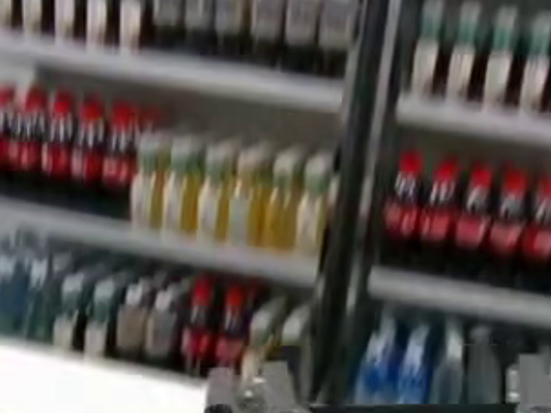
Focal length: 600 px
Q1. What distance separates the spot at (168, 17) from the camera, in cm? Leave out the unit.
A1. 116.7

Q2. Find the distance between the spot at (337, 304) and the camera. Answer in cm. Leave out the unit.
A2. 114.1

Q3. Does the gap between the lens and the spot at (355, 175) exceed 80 centimeters? Yes or no?
A3. yes

